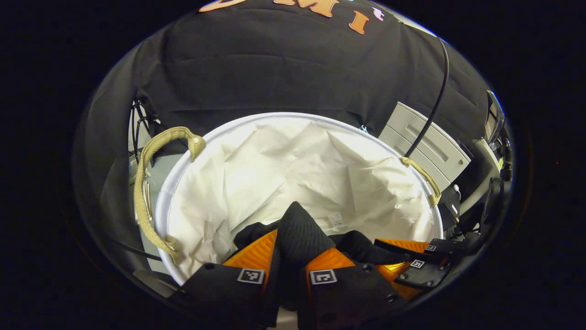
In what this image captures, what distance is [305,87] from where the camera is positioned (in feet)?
2.293

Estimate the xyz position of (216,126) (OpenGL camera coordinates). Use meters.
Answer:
(-0.422, 0.260, -0.724)

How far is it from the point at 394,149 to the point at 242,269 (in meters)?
0.625

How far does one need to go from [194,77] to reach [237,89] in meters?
0.244

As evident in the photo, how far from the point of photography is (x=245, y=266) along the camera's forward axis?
0.217 ft

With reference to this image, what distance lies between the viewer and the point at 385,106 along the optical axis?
0.947m

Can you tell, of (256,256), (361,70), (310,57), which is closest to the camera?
(256,256)

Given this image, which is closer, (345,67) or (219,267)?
(219,267)

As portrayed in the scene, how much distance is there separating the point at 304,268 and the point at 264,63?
0.781 m

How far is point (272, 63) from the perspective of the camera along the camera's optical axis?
0.533 m

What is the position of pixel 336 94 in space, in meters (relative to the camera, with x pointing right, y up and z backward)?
(0.284, 0.516, -0.785)

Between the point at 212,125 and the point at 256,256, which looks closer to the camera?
the point at 256,256

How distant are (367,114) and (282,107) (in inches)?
27.65

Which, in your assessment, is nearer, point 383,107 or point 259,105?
point 259,105

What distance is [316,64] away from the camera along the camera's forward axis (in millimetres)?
597

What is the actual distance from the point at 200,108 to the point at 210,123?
0.121m

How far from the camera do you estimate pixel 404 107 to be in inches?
15.12

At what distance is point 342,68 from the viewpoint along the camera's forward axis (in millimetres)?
646

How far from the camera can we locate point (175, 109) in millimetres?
554

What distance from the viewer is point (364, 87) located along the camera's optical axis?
78.7cm

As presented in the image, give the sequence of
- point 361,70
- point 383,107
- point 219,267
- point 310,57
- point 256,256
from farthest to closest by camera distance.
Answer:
point 383,107 → point 361,70 → point 310,57 → point 256,256 → point 219,267

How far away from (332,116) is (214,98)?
2.420 ft

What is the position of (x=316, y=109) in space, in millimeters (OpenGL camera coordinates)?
(156, 401, -838)
